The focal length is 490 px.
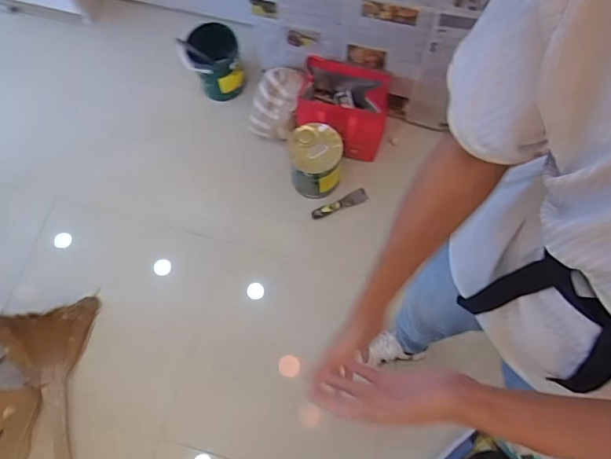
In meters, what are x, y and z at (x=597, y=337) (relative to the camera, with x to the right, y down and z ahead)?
(0.288, 0.106, 0.480)

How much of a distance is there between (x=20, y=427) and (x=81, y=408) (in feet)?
0.495

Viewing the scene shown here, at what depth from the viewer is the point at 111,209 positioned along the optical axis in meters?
1.667

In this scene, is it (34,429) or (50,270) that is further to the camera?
(50,270)

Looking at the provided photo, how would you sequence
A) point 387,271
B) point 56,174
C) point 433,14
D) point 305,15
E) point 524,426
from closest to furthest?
point 524,426
point 387,271
point 433,14
point 305,15
point 56,174

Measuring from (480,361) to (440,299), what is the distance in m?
0.518

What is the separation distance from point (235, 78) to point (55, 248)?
0.812 m

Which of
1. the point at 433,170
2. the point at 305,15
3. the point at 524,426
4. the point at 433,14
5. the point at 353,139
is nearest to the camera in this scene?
the point at 524,426

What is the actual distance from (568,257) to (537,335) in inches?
7.58

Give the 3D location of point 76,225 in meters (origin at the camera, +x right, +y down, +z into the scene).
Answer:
(-0.764, -0.012, 1.625)

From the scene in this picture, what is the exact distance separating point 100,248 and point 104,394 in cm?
50.7

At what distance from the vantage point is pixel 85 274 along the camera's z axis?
1.627 metres

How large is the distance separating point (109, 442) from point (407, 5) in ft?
4.537

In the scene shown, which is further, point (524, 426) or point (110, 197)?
point (110, 197)

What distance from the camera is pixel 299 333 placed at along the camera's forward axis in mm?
1519

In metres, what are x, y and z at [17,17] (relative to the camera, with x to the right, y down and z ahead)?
(-1.013, -0.745, 1.712)

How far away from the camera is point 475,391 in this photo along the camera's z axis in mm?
460

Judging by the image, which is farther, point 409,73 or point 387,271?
point 409,73

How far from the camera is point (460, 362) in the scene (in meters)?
1.285

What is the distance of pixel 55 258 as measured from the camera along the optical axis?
1.605 metres

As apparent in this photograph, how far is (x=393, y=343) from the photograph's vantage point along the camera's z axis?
1297mm

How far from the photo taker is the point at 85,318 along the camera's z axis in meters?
1.409

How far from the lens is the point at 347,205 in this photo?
151.0 cm
